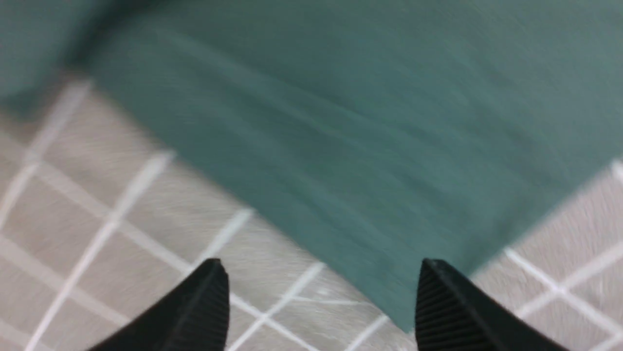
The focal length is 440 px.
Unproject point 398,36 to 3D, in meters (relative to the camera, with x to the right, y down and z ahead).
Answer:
(0.028, -0.047, 0.144)

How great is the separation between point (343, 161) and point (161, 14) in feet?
0.265

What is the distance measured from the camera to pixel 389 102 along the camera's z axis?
15.3 cm

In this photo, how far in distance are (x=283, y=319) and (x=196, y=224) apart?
0.059m

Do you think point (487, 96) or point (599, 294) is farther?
point (599, 294)

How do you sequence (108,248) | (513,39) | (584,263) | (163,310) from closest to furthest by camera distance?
(163,310), (513,39), (584,263), (108,248)

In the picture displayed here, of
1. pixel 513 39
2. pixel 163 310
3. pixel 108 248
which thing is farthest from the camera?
pixel 108 248

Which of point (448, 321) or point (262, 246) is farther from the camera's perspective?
point (262, 246)

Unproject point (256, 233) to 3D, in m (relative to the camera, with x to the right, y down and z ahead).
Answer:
(-0.024, 0.022, 0.181)

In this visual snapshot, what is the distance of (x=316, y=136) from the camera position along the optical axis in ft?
0.528

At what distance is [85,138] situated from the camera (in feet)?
0.562

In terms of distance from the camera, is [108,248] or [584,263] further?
[108,248]

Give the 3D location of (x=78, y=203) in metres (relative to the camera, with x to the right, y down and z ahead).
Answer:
(-0.098, 0.009, 0.184)

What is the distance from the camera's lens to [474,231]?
0.171 meters

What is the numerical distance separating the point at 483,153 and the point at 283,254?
0.290 ft

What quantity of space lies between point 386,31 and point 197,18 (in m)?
0.063

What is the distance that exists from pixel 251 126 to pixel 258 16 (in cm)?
3.8

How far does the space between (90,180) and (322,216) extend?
95 mm

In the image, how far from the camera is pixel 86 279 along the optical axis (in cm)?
20.1

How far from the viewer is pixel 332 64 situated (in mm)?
150

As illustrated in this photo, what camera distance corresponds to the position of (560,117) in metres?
0.149

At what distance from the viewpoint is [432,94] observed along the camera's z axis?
15.1 cm

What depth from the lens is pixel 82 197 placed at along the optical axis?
183 millimetres
